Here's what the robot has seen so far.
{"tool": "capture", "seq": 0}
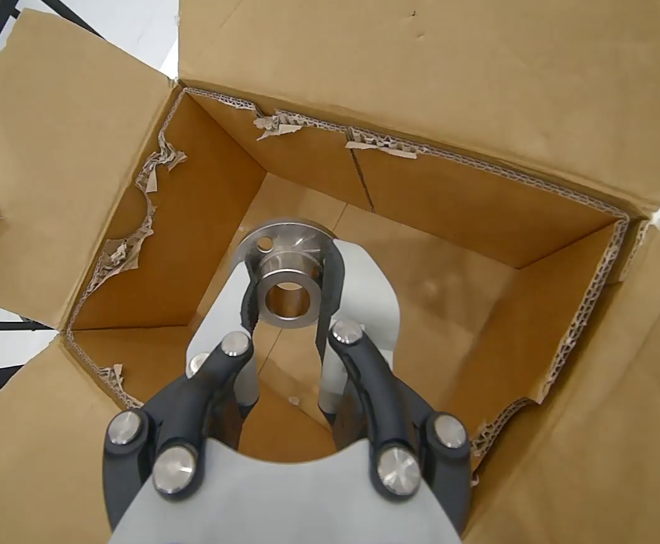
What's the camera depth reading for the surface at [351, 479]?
About 6.0 cm.
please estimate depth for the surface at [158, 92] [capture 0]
I'd estimate 20.4 cm.
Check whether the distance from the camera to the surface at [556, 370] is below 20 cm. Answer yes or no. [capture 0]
yes
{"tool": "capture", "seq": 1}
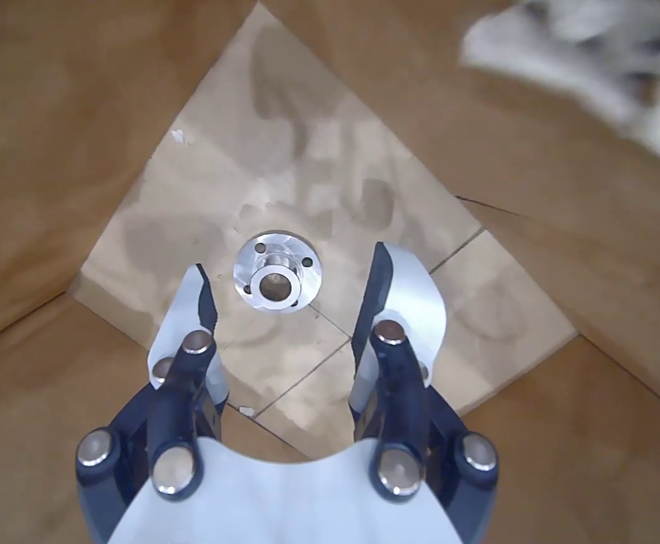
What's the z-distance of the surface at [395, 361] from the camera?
Roughly 8.0 cm.
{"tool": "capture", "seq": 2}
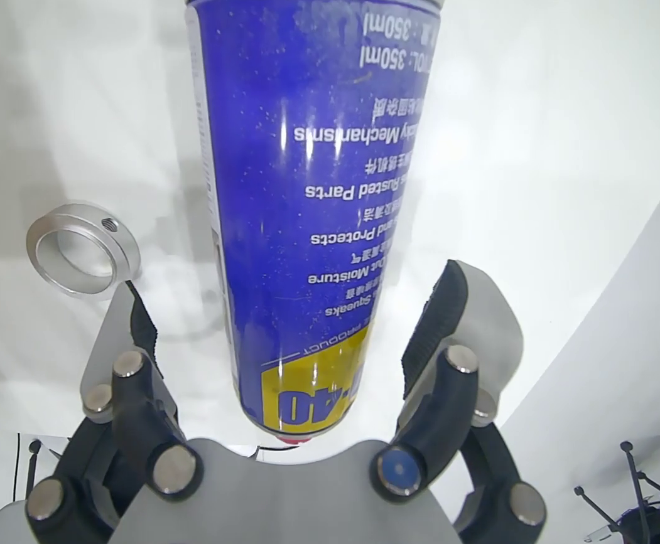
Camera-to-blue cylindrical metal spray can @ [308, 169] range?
7.6 cm or so.
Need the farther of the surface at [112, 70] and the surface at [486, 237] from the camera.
The surface at [486, 237].
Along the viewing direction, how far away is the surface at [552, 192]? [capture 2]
15.7 cm or so.
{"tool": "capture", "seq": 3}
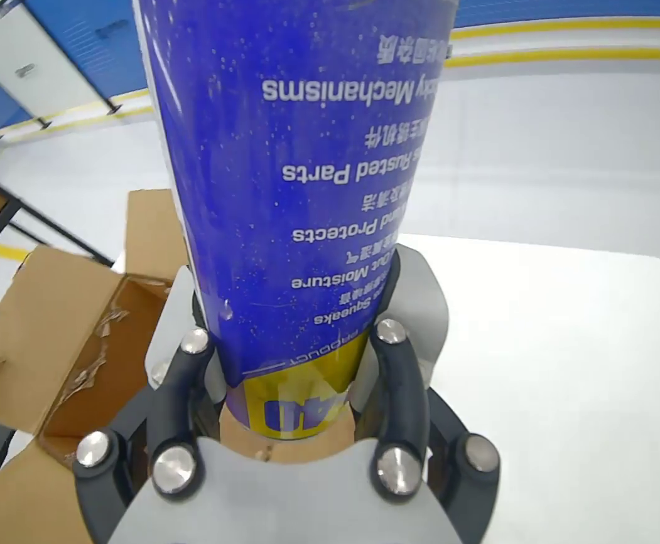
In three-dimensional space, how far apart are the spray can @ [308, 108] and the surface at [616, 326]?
Looks like 49.2 cm.
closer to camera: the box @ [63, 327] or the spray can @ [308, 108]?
Looks like the spray can.
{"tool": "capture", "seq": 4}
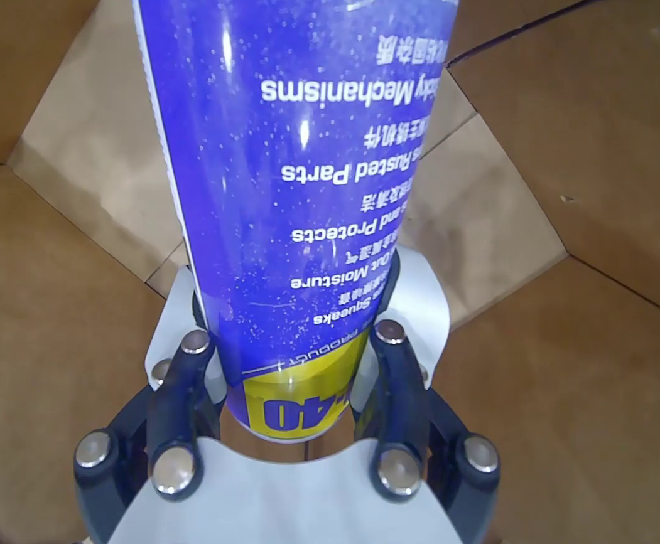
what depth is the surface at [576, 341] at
Around 18.3 cm.
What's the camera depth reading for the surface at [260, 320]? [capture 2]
Close to 10.5 cm.
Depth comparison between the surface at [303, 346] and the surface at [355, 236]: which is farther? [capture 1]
Looks like the surface at [303, 346].
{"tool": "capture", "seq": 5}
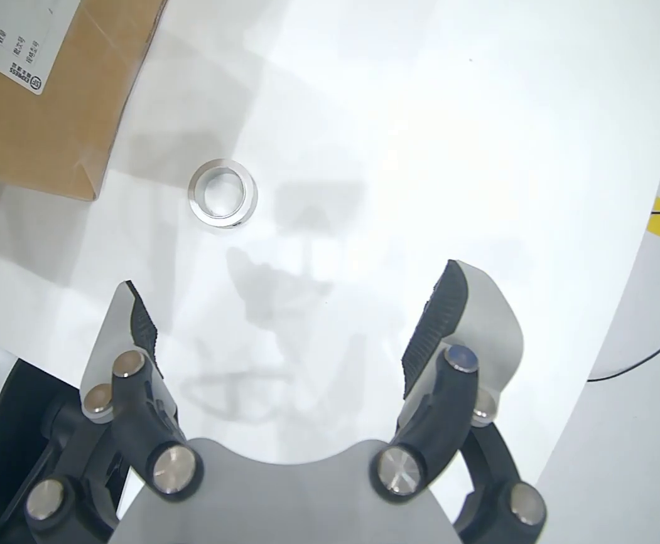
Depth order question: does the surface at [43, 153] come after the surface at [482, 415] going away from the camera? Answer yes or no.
yes
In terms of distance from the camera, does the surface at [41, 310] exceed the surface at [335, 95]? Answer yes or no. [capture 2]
yes
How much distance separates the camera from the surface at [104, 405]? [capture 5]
6.8 cm from the camera.
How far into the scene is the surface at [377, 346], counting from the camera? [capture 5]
The camera is 23.7 cm from the surface at [377, 346].
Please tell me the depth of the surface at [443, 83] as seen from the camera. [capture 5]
22.1 cm.
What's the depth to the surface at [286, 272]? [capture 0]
It's roughly 12.3 cm from the lens.
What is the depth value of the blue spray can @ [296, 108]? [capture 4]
I'd say 5.3 cm.
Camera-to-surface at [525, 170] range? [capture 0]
I'd estimate 14.7 cm.
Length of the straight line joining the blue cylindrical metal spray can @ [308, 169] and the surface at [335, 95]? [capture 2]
~1.9 cm
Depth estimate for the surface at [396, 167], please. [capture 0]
It's 20.4 cm away.
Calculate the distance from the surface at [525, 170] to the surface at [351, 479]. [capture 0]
Best guess: 15.1 cm.
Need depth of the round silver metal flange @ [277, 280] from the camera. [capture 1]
The round silver metal flange @ [277, 280] sits about 18.8 cm away.
